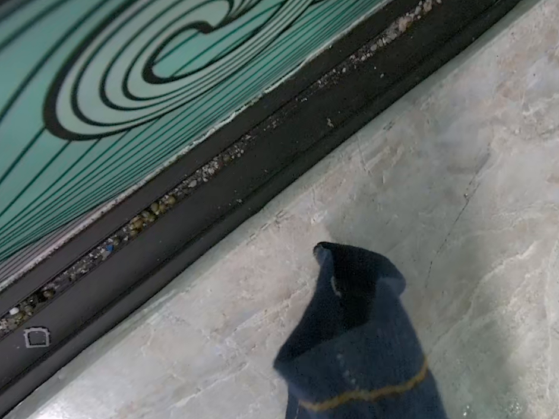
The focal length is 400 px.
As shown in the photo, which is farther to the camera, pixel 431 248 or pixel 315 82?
pixel 315 82

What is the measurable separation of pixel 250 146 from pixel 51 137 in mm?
148

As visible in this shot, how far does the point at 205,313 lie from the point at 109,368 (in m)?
0.053

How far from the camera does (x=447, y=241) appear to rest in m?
0.235

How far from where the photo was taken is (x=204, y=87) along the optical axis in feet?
0.630

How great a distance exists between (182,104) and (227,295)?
9.3 centimetres

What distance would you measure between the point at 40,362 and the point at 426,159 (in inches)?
9.50

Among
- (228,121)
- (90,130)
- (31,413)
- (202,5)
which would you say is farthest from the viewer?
(228,121)

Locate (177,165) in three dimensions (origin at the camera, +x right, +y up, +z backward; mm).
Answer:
(-57, 22, -271)

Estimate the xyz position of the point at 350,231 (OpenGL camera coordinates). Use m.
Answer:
(0.042, -0.012, -0.232)

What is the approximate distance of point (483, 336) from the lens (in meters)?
0.240

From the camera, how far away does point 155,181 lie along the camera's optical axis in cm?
27.1

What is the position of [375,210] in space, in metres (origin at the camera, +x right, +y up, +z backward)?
(0.057, -0.001, -0.232)

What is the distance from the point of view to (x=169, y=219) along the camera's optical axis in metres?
0.274

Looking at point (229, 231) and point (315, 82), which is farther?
point (315, 82)

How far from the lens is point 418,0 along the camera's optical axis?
0.275 metres

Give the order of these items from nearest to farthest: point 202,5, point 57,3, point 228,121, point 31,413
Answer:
point 57,3
point 202,5
point 31,413
point 228,121

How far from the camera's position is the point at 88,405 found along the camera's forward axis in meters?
0.229

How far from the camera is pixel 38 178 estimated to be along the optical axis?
0.539ft

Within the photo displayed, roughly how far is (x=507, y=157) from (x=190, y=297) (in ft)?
0.672

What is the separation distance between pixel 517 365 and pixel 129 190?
275 mm

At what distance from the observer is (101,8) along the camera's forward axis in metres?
0.101

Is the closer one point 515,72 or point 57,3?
point 57,3
